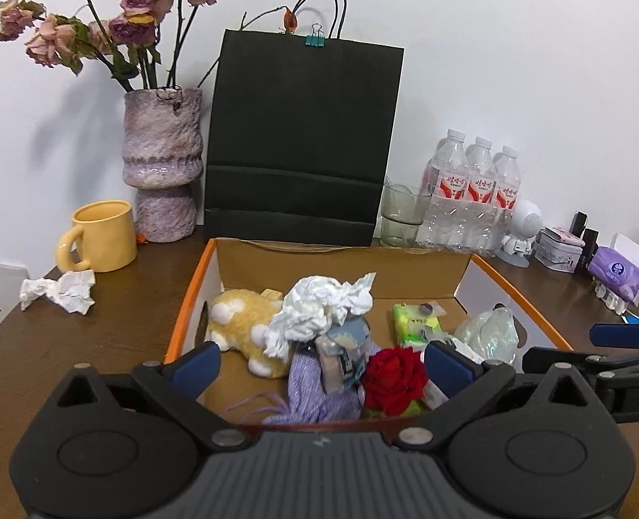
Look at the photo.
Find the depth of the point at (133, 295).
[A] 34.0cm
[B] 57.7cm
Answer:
[A]
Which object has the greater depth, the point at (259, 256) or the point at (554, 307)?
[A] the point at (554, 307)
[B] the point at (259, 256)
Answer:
[A]
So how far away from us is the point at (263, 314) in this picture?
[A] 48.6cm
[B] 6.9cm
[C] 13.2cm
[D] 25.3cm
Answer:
[D]
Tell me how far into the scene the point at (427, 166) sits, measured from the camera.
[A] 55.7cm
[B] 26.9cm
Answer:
[A]
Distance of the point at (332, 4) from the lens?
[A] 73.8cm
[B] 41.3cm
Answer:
[B]
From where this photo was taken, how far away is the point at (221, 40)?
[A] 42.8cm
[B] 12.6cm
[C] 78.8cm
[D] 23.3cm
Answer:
[A]
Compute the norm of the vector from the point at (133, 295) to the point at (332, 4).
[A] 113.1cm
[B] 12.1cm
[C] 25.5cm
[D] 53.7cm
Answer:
[D]
